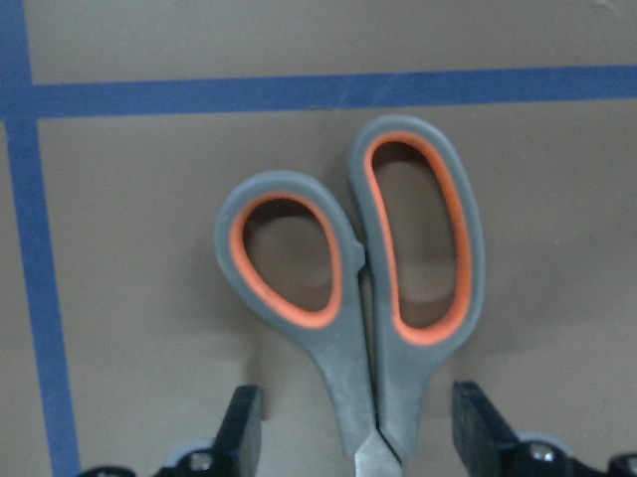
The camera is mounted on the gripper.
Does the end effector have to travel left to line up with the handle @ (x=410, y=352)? No.
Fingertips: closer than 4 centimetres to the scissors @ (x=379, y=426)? Yes.
